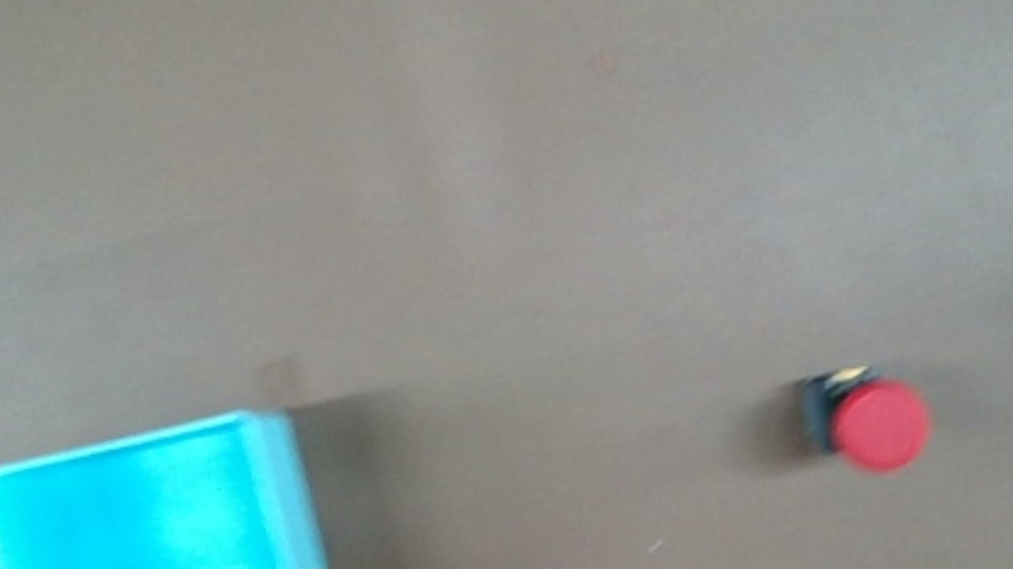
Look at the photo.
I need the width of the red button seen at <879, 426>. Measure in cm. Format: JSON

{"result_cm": 3.9}

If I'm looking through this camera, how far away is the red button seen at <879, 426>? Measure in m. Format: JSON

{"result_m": 0.406}

